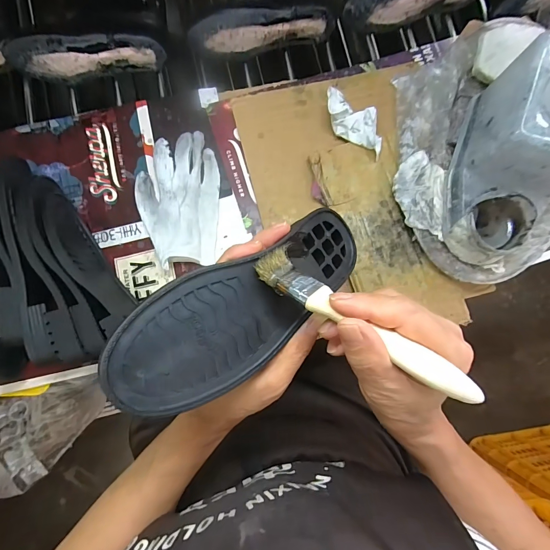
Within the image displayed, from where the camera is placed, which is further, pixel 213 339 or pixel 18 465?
pixel 18 465

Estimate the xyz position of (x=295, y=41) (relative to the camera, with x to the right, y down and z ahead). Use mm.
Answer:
(30, -343, 492)

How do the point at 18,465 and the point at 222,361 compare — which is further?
the point at 18,465

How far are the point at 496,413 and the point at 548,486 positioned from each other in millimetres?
453

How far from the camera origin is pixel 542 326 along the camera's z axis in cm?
113.2

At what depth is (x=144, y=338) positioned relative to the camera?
19.5 centimetres

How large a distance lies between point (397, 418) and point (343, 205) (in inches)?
10.56

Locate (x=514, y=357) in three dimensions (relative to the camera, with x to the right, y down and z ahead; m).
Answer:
(0.851, 0.292, 1.195)

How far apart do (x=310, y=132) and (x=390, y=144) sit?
0.103 metres

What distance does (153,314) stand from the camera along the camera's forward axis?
198mm

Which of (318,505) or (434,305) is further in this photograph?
(434,305)

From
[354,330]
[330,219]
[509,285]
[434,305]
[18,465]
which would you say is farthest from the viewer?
[509,285]

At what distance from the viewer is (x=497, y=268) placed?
0.393 m

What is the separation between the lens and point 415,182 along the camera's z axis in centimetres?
40.2

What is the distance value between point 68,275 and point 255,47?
397mm

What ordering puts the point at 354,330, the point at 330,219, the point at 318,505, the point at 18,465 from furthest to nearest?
the point at 18,465 → the point at 330,219 → the point at 318,505 → the point at 354,330

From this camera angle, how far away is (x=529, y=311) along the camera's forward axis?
113.9cm

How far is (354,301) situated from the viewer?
0.194 metres

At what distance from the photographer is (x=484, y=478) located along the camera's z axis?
0.876 feet

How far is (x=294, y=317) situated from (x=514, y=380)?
1327 millimetres

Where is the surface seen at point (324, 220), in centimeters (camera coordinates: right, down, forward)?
(4.1, -4.6, 28.1)

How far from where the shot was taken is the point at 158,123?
44.0 centimetres

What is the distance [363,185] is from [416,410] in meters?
0.290
